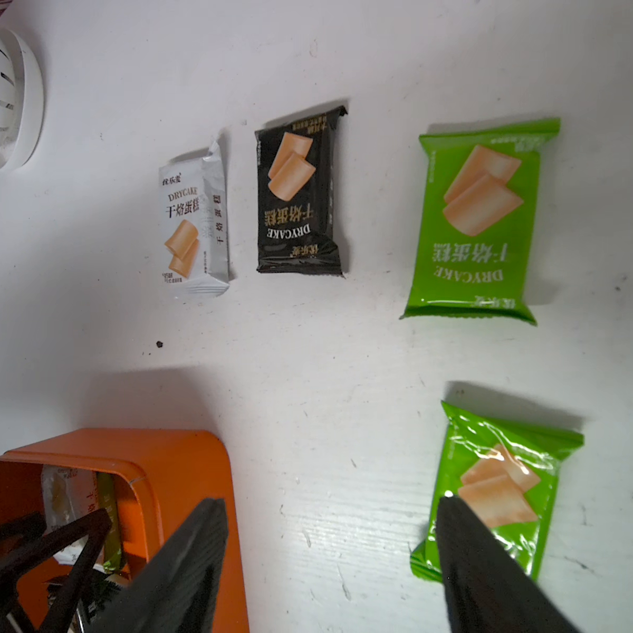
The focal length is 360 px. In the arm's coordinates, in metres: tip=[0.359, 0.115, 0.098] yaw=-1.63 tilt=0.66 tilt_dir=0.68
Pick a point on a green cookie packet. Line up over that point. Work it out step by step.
Green cookie packet: at (499, 494)
Spot straight below the gripper: (412, 426)
Error right in the image ≈ 0.039 m
Error up in the image ≈ -0.018 m
Image right, in the arm's axes = (cos(yaw), sin(yaw)) = (cos(-1.63), sin(-1.63)) = (-0.059, -0.998)
Image up, in the arm's axes = (-sin(yaw), cos(yaw)) = (0.998, -0.059)
Move = error right * image right + error up * image up = 0.039 * (-0.059, -0.998) + (-0.018) * (0.998, -0.059) = (-0.020, -0.038) m
Target = tip + move = (0.359, 0.115) + (-0.020, -0.038) = (0.339, 0.077) m
Length of the move = sqrt((-0.020)^2 + (-0.038)^2) = 0.043 m
Lined up before the move (within 0.02 m)? 0.043 >= 0.02, so no
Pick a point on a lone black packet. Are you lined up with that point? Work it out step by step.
Lone black packet: at (296, 191)
Spot straight below the gripper: (412, 426)
Error right in the image ≈ -0.056 m
Error up in the image ≈ 0.110 m
Image right, in the arm's axes = (cos(yaw), sin(yaw)) = (cos(-1.63), sin(-1.63)) = (-0.059, -0.998)
Image up, in the arm's axes = (-sin(yaw), cos(yaw)) = (0.998, -0.059)
Move = error right * image right + error up * image up = -0.056 * (-0.059, -0.998) + 0.110 * (0.998, -0.059) = (0.113, 0.049) m
Target = tip + move = (0.359, 0.115) + (0.113, 0.049) = (0.472, 0.164) m
Length of the move = sqrt(0.113^2 + 0.049^2) = 0.123 m
Lined up (within 0.02 m)? 0.123 >= 0.02, so no
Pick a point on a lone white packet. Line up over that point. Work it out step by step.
Lone white packet: at (192, 230)
Spot straight below the gripper: (412, 426)
Error right in the image ≈ -0.131 m
Error up in the image ≈ 0.098 m
Image right, in the arm's axes = (cos(yaw), sin(yaw)) = (cos(-1.63), sin(-1.63)) = (-0.059, -0.998)
Image up, in the arm's axes = (-sin(yaw), cos(yaw)) = (0.998, -0.059)
Move = error right * image right + error up * image up = -0.131 * (-0.059, -0.998) + 0.098 * (0.998, -0.059) = (0.106, 0.125) m
Target = tip + move = (0.359, 0.115) + (0.106, 0.125) = (0.465, 0.240) m
Length of the move = sqrt(0.106^2 + 0.125^2) = 0.164 m
Lined up before the move (within 0.02 m)? 0.164 >= 0.02, so no
